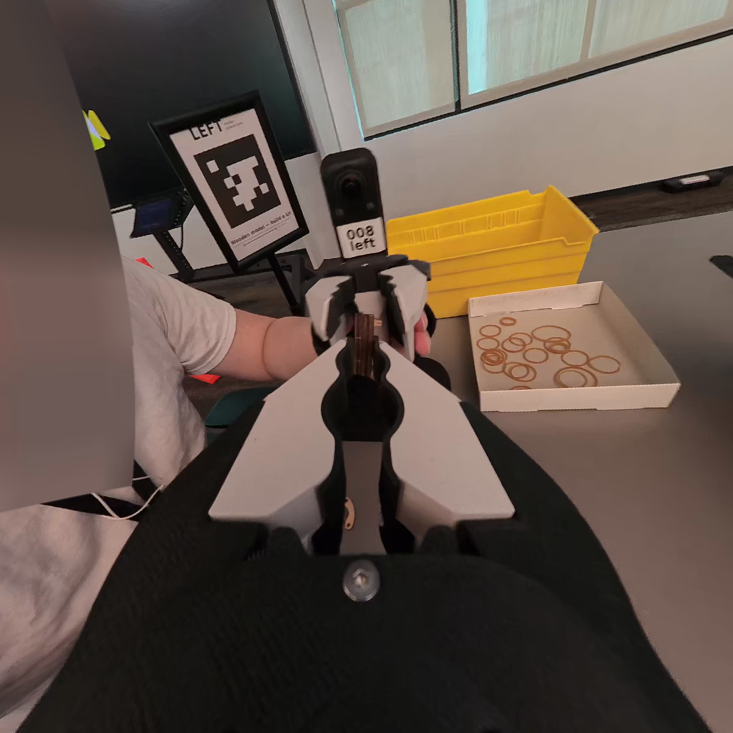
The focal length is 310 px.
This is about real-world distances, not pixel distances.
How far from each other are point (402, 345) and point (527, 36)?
2839 millimetres

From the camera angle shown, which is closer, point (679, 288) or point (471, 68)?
point (679, 288)

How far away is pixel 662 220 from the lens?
190.8 cm

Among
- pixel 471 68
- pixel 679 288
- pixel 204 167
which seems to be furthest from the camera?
pixel 471 68

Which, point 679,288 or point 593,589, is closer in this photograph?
point 593,589

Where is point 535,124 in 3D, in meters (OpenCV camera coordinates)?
(1.175, -1.678, 2.133)

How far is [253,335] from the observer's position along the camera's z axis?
1.522ft

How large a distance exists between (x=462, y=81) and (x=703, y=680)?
2.910 m

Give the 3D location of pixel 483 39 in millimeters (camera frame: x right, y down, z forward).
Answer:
(743, -2085, 1958)

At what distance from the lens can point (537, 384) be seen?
0.351 meters

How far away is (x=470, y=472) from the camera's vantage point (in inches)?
2.86

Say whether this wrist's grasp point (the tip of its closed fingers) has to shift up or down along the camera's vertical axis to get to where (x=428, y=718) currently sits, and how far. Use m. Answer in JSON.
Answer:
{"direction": "down", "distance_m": 0.056}

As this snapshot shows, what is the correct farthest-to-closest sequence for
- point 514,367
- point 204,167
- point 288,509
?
1. point 204,167
2. point 514,367
3. point 288,509

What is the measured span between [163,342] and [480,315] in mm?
429

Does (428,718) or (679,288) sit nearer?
(428,718)

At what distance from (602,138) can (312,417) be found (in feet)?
10.015

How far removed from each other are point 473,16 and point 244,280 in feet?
8.159

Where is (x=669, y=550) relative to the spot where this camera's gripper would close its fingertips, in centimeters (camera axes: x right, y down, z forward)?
(21.7, 14.4, 6.6)

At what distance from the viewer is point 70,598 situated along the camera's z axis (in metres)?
0.260

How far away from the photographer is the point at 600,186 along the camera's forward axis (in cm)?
229.3

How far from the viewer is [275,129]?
115.0cm

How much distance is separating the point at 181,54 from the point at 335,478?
1.599m

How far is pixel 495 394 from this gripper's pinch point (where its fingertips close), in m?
0.220

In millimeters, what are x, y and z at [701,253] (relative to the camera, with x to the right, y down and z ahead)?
(483, -163, 444)

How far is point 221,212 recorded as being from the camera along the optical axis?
2.332 feet

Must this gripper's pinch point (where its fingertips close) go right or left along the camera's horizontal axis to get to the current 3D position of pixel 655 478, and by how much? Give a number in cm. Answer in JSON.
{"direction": "right", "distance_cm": 24.0}

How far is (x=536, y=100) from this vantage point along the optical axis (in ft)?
6.747
